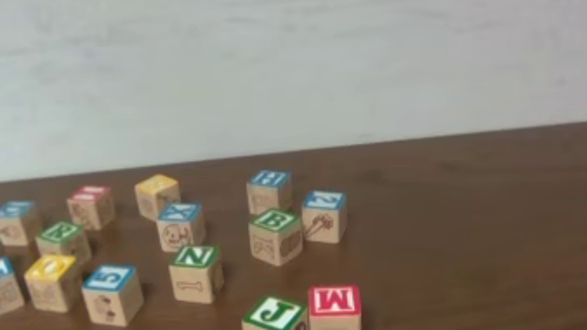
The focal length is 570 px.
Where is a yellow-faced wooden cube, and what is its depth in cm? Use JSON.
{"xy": [158, 190], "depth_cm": 50.2}
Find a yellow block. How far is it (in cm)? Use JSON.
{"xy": [51, 266], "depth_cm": 41.4}
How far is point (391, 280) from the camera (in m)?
0.394
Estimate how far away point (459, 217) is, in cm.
45.1
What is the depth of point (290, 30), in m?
0.547
